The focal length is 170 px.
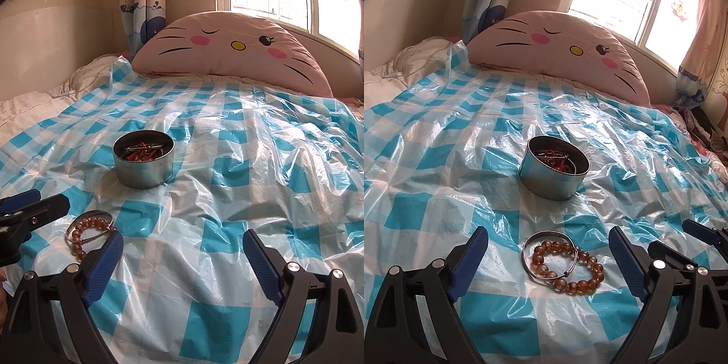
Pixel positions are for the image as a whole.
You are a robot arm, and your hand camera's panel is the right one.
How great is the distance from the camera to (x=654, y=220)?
25.7cm

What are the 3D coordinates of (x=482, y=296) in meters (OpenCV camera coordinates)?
(-0.047, 0.085, 0.102)

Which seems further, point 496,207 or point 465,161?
point 465,161

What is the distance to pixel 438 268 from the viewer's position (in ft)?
0.207

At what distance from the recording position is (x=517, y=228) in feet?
0.617

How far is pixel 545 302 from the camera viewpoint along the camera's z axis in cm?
11.5

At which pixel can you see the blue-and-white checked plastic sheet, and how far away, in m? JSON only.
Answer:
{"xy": [417, 156], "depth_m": 0.218}

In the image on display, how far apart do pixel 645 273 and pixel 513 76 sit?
866mm

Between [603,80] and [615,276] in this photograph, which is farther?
[603,80]

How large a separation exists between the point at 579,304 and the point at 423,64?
798mm

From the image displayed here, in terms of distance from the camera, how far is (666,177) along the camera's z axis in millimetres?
341

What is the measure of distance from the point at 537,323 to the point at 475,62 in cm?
98.9

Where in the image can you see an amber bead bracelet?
(571,268)

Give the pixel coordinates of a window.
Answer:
(619, 20)

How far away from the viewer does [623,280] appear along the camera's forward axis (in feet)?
0.508

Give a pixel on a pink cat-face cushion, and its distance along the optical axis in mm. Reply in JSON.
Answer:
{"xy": [565, 56], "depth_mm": 711}

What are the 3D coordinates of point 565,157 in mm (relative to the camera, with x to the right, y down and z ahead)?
(30, -38, 270)

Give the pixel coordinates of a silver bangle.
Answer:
(548, 256)

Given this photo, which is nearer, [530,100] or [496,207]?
[496,207]

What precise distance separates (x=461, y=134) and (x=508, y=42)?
70.3 cm

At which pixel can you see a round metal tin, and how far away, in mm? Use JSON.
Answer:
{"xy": [553, 174], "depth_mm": 217}

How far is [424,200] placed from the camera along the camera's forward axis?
0.161 m

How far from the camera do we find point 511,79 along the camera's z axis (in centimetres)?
67.0
